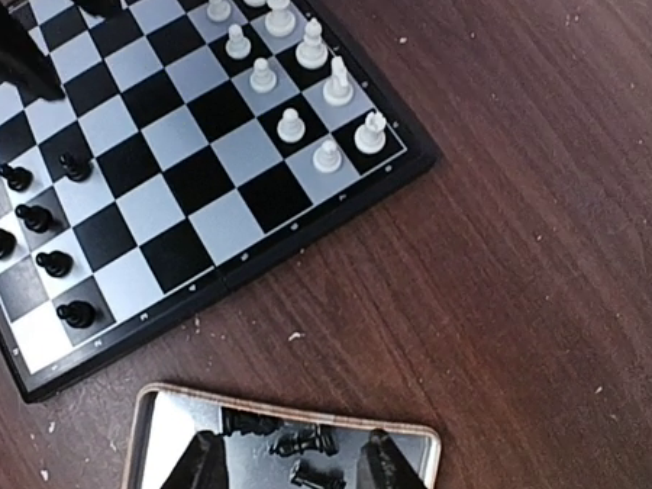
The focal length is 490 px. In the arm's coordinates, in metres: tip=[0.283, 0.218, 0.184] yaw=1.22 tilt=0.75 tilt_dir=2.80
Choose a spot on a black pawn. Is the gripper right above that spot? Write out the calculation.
Black pawn: pixel (77, 314)
Going straight down, the gripper lands at: (293, 393)
Offset right in the picture ≈ -0.118 m
Offset up in the picture ≈ 0.040 m
Picture right, in the arm's axes = (cos(yaw), sin(yaw)) = (cos(1.22), sin(1.22)) = (0.344, 0.939)
Picture up, in the arm's axes = (-sin(yaw), cos(yaw)) = (-0.939, 0.344)
Move = offset right × picture right + offset up × picture up = -0.118 × (0.344, 0.939) + 0.040 × (-0.939, 0.344) = (-0.078, -0.097) m
New position = tip + move = (0.283, 0.218) + (-0.078, -0.097) = (0.205, 0.121) m
Distance to move = √((-0.078)² + (-0.097)²) = 0.124 m
Lined up (within 0.02 m)? 0.124 ≥ 0.02, so no
